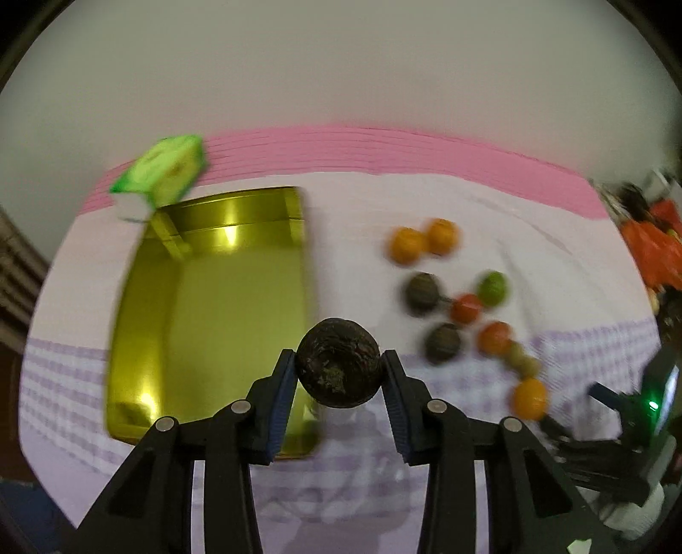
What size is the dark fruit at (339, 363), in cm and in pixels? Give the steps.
Physical span ~ 4.1 cm
Edge pixels: (311, 328), (368, 400)
Span in the image = sqrt((368 - 311)**2 + (400 - 328)**2) = 92 px
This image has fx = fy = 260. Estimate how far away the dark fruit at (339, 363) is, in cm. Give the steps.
Distance from the camera = focal length * physical span / span in the image = 260 * 4.1 / 92 = 11.6 cm
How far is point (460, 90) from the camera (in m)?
0.32
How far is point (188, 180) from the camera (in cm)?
30.8
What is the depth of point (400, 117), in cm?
38.5
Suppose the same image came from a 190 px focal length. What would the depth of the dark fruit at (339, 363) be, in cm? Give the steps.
Distance from the camera = focal length * physical span / span in the image = 190 * 4.1 / 92 = 8.5 cm
